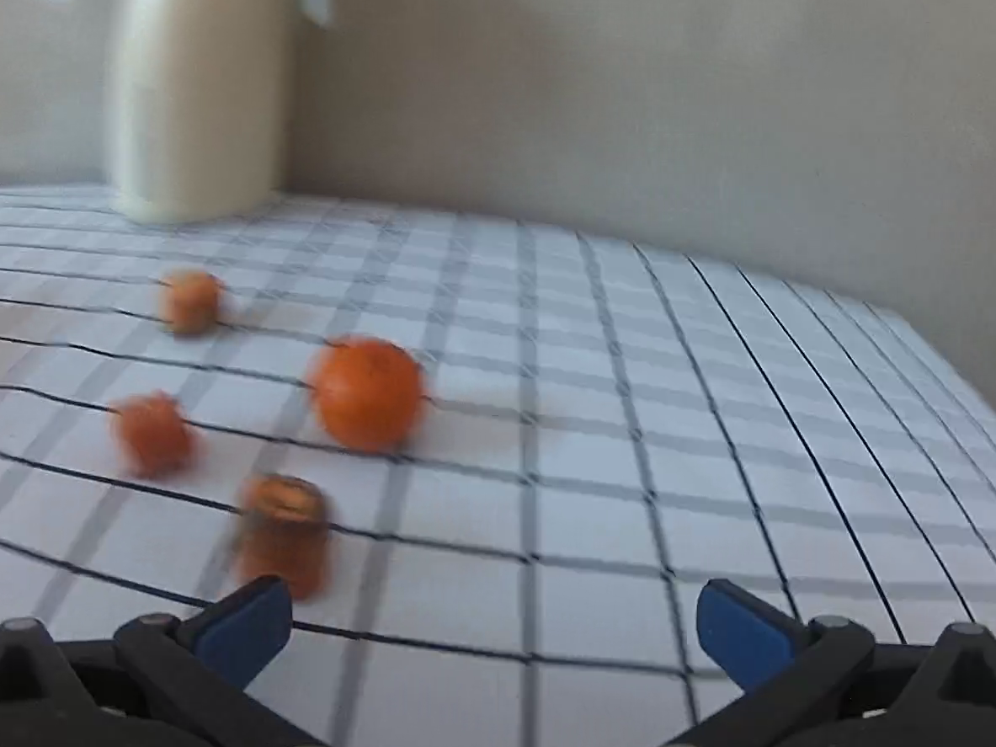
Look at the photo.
When the orange fruit near x=364, y=381 is moved to the black grid, does it go right or left in the photo?
Right.
Please say whether the orange fruit near x=364, y=381 is too wide for gripper fingers that open to 3 centimetres. Reply YES or NO.
YES.
